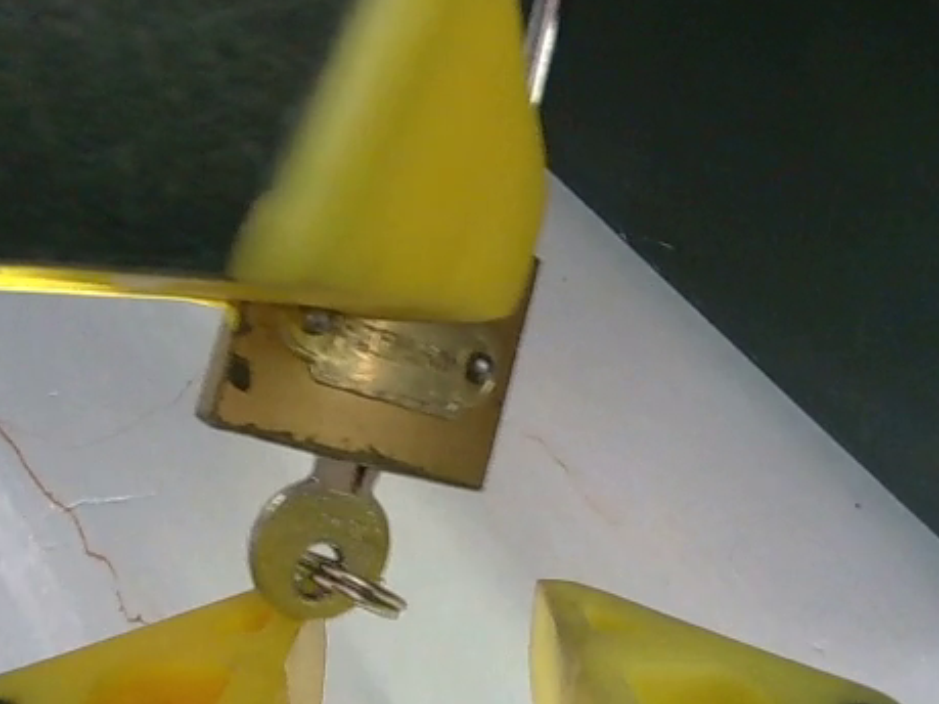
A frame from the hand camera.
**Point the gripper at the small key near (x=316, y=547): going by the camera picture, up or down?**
up

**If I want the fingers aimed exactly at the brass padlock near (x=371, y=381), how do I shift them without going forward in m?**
0.005 m left, then 0.037 m up

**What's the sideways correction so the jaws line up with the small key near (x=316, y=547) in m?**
0.011 m left

